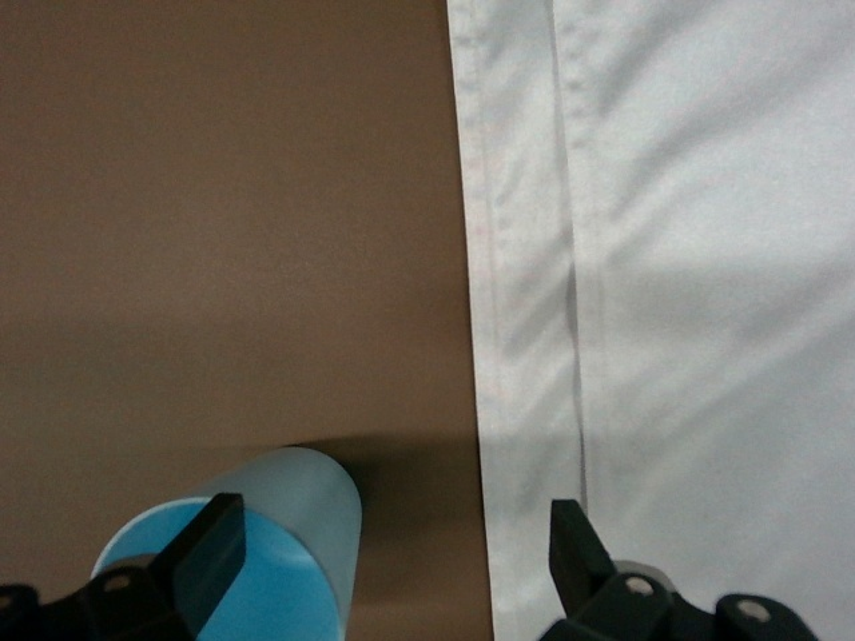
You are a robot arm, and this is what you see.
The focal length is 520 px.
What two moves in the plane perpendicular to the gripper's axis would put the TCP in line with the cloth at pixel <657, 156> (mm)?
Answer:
right by 101 and up by 126
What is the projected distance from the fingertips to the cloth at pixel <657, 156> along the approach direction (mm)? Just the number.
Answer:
54
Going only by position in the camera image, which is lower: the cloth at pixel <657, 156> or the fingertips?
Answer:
the fingertips
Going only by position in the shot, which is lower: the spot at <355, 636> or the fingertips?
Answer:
the spot at <355, 636>
